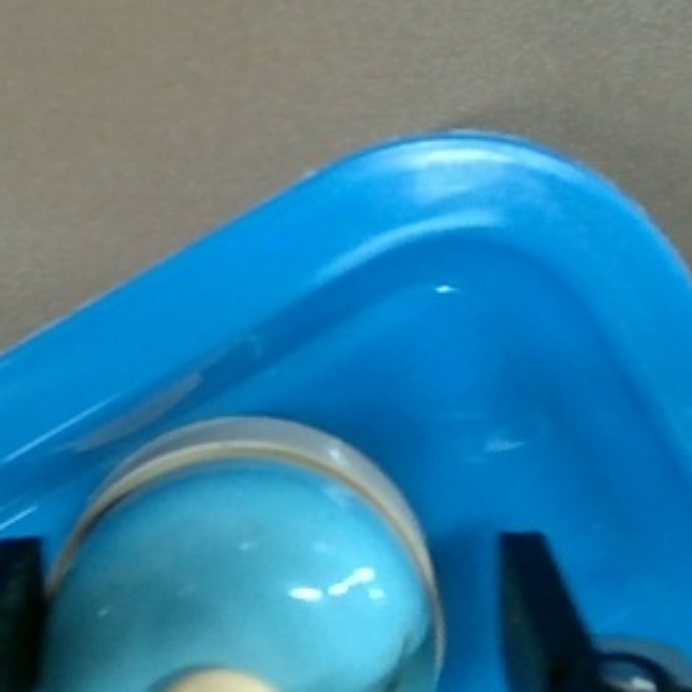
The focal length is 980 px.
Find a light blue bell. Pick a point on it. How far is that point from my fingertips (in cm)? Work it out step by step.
Where the fingertips would meet: at (269, 569), depth ~ 16.4 cm
Light blue bell: at (248, 592), depth ~ 12.9 cm
Forward = object depth - fingertip depth = 12.9 - 16.4 = -3.5 cm
Right of the fingertips ~ 0.0 cm
Down from the fingertips ~ -1.0 cm
Total distance = sqrt(forward**2 + right**2 + down**2) = sqrt((-3.5)**2 + 0.0**2 + (-1.0)**2) = 3.6 cm
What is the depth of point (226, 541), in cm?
13.1
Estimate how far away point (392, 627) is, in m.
0.13
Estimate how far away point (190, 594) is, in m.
0.13
